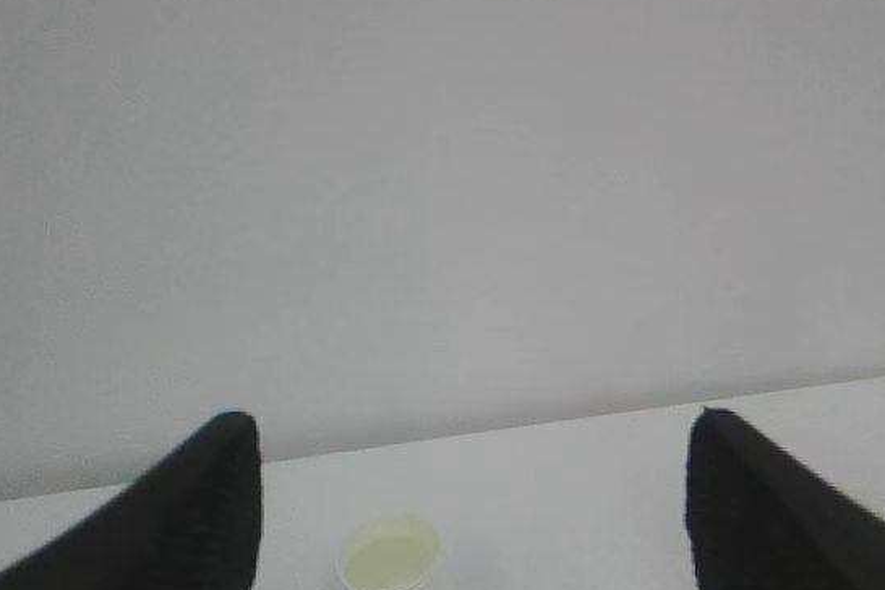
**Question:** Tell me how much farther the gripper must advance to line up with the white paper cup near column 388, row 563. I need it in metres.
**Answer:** 0.293

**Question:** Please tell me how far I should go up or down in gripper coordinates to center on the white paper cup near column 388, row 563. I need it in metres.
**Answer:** down: 0.279

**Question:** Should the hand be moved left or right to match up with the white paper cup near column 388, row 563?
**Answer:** left

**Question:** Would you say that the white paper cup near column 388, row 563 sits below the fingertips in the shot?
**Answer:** yes

